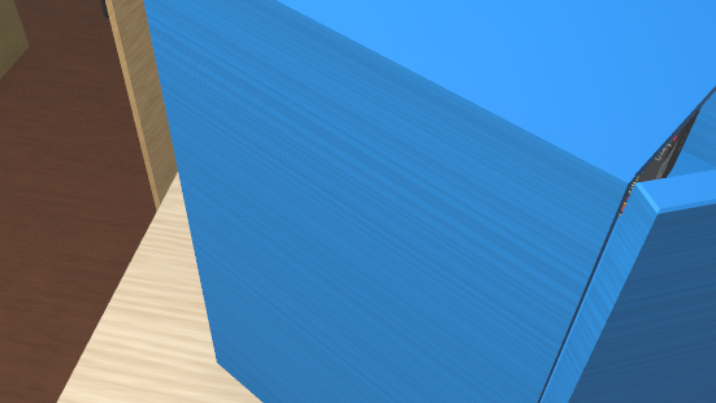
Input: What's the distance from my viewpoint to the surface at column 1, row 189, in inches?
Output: 71.9 inches
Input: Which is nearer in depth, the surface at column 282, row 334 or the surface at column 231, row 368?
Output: The surface at column 282, row 334
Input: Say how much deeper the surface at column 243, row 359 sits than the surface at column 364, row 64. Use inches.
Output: 10.9 inches
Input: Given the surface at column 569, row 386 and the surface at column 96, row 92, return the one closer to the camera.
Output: The surface at column 569, row 386
